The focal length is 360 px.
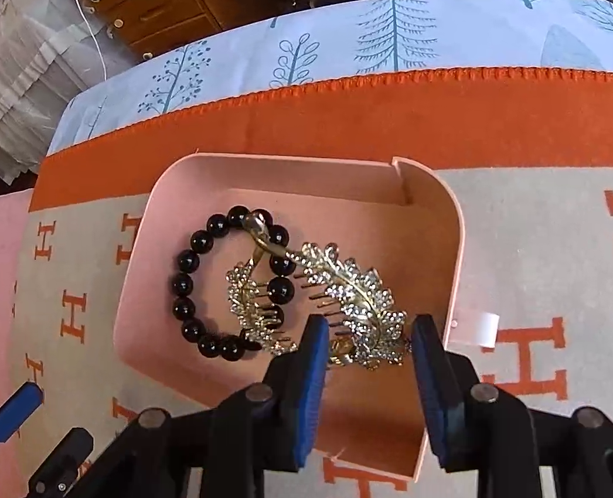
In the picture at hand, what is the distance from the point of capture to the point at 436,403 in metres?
0.071

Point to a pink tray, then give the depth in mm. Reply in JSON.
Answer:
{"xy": [145, 238], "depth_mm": 201}

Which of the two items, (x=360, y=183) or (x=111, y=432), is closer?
(x=360, y=183)

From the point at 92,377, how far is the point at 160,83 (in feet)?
0.918

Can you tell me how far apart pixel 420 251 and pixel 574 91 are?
0.154 meters

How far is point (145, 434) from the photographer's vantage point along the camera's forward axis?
0.208 feet

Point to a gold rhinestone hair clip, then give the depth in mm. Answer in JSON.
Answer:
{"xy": [362, 291], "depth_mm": 137}

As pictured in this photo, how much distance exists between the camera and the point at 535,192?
0.166 m

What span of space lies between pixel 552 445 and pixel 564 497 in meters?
0.013

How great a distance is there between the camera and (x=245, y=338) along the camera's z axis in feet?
0.633

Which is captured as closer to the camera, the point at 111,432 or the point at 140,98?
the point at 111,432

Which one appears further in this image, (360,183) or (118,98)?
(118,98)

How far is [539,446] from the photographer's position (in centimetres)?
5.6

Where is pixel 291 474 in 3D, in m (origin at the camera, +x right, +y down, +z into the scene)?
(-0.014, 0.128, 0.176)

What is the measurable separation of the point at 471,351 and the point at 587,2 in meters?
0.308

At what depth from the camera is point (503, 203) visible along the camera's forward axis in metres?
0.172

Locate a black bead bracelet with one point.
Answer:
(189,285)

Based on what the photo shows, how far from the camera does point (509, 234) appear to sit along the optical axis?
0.167 meters

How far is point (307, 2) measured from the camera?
0.899 m

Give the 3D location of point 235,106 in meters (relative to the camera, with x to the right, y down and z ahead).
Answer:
(-0.058, -0.108, 0.259)
